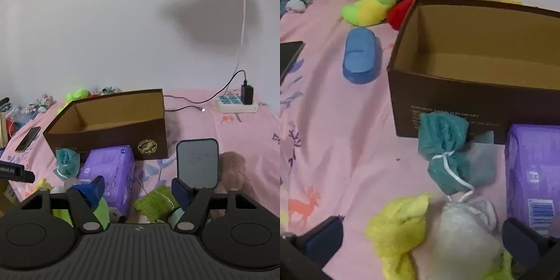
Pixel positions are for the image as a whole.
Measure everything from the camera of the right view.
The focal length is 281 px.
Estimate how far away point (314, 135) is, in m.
0.40
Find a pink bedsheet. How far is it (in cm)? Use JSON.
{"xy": [328, 150], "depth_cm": 39.0}
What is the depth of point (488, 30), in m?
0.44
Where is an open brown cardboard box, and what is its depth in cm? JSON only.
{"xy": [512, 98], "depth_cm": 27.8}
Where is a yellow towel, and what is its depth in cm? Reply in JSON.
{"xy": [398, 241], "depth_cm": 24.9}
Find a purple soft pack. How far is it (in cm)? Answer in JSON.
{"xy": [553, 180], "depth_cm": 25.7}
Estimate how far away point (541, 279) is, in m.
0.07
